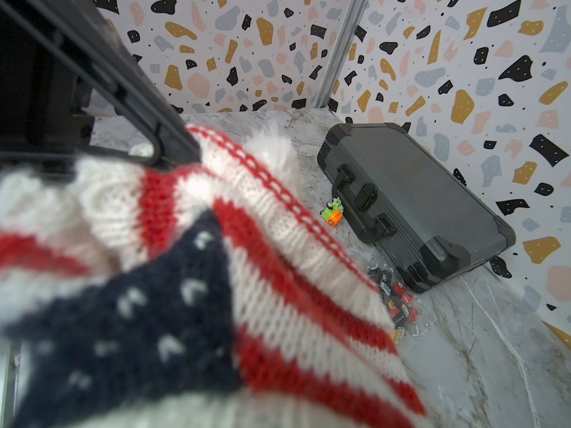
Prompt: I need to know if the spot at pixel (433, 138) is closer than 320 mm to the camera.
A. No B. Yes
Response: A.

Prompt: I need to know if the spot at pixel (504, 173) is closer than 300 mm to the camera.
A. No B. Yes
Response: A.

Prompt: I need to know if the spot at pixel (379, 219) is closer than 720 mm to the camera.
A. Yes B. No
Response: A.

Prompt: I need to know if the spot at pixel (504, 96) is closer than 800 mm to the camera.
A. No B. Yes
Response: B.

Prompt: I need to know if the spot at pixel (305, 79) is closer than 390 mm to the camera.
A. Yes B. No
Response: B.

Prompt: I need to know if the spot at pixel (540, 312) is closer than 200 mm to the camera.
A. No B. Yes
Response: A.

